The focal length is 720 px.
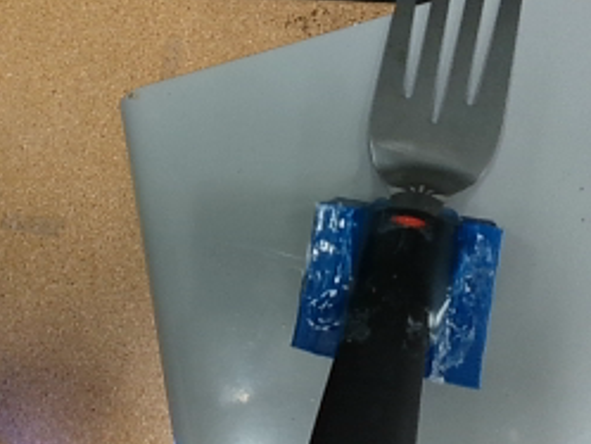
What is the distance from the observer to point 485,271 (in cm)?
18.5

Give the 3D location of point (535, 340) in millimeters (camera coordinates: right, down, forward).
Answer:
(72, 36, 223)

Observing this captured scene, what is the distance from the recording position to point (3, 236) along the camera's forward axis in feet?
1.758

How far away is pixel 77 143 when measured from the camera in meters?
0.545

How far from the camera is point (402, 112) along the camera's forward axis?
0.243 meters

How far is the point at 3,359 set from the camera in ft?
1.684

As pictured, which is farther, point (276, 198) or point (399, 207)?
point (276, 198)

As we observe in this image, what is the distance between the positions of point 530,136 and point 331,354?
0.102m

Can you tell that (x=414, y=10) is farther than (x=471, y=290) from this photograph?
Yes

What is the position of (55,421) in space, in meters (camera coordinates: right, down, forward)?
(-0.163, 0.136, 0.496)

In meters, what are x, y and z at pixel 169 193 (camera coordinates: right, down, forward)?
(-0.044, -0.010, 0.255)

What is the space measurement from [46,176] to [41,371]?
14.3 centimetres

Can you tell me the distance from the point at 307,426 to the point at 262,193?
0.254 feet

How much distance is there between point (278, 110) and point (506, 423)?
0.125 m

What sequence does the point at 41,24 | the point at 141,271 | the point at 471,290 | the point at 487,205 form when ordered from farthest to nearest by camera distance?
the point at 41,24
the point at 141,271
the point at 487,205
the point at 471,290

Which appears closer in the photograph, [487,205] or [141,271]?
[487,205]

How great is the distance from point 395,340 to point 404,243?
1.18 inches

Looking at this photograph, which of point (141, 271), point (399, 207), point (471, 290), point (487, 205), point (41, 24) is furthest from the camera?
point (41, 24)

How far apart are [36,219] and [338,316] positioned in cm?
40.0

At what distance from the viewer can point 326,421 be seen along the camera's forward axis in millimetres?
173

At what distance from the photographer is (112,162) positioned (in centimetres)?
53.6

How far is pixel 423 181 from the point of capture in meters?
0.231

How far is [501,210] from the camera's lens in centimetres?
23.4
